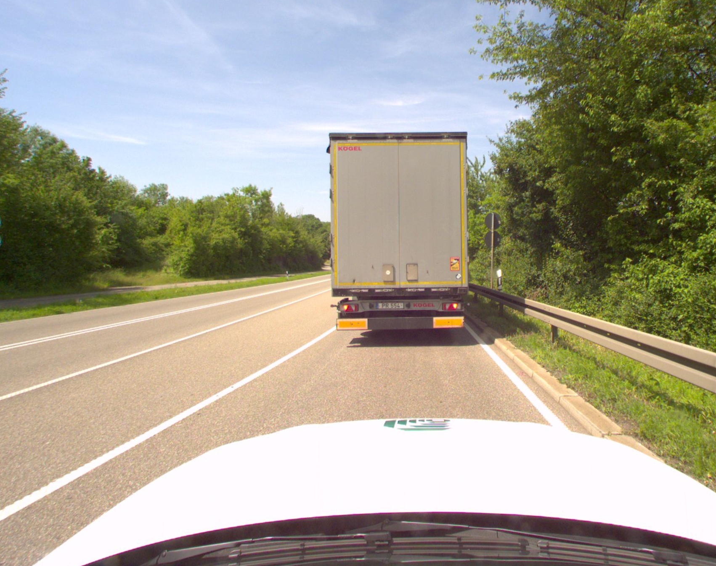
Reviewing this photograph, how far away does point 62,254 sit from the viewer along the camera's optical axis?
27.7 metres

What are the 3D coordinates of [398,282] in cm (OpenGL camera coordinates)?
(80, 2, -753)

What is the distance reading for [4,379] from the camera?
20.9ft

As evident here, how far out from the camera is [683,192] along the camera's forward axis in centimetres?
668

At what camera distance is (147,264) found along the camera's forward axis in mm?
51679

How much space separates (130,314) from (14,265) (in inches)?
610

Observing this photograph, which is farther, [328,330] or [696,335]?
[328,330]

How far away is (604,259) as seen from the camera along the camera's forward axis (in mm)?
10659

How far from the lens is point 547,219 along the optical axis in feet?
45.4

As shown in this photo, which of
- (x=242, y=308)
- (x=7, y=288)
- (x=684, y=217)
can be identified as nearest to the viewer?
(x=684, y=217)

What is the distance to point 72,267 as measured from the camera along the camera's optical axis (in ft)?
97.0

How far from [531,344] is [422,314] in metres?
2.31

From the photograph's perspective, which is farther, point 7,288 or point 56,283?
point 56,283

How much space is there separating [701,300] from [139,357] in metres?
9.29

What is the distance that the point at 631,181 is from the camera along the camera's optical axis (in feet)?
28.0

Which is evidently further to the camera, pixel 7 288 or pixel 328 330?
pixel 7 288

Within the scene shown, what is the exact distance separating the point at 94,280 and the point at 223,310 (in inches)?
909

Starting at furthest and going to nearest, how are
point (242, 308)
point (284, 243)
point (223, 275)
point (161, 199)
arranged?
point (161, 199) → point (284, 243) → point (223, 275) → point (242, 308)

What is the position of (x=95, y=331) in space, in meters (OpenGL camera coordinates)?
(-6.18, -1.13, -10.84)

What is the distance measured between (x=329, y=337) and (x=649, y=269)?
6.58m

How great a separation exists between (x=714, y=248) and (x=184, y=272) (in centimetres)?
4247

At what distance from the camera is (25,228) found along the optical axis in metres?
26.3

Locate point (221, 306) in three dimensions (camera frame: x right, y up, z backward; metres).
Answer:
(-5.10, -0.87, -16.70)
